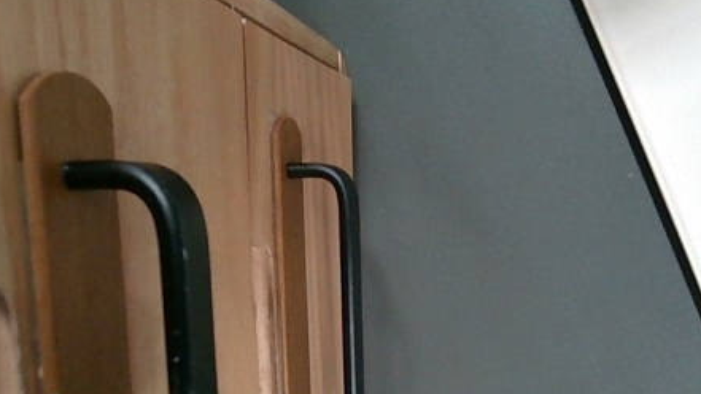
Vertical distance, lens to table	0.402m.
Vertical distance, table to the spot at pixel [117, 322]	0.265m.
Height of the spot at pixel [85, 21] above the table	0.262m.
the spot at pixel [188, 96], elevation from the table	0.213m.
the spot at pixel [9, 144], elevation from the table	0.291m.
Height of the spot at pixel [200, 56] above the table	0.203m.
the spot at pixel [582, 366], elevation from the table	0.000m.
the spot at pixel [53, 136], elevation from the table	0.281m.
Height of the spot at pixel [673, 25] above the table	0.000m.
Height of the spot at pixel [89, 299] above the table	0.275m.
